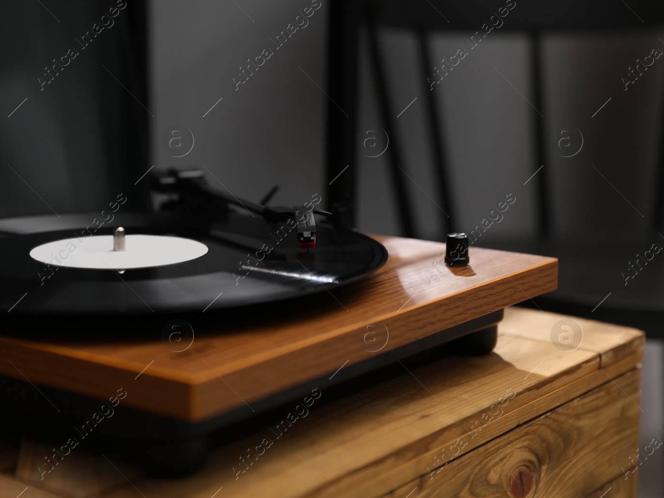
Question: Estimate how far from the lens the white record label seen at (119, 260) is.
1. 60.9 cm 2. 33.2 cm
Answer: 1

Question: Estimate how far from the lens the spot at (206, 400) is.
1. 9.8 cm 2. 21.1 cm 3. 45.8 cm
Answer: 3

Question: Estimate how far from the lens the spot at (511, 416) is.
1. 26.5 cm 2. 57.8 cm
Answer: 2

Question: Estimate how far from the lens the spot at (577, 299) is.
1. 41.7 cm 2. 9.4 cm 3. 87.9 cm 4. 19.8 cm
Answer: 3

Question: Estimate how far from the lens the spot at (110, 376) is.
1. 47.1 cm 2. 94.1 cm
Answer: 1

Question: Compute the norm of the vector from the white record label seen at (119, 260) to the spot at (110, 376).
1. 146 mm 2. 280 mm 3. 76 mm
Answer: 1

